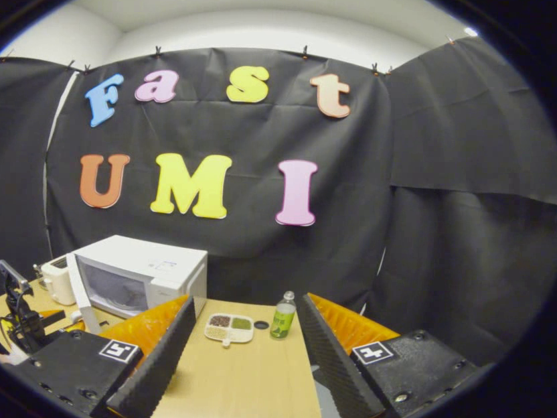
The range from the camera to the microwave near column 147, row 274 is 472 millimetres.
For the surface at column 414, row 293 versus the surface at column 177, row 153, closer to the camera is the surface at column 414, row 293.
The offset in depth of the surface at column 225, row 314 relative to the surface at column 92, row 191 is -144 millimetres.
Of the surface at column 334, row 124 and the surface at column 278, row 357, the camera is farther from the surface at column 334, row 124.
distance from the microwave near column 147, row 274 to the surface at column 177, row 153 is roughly 645 millimetres
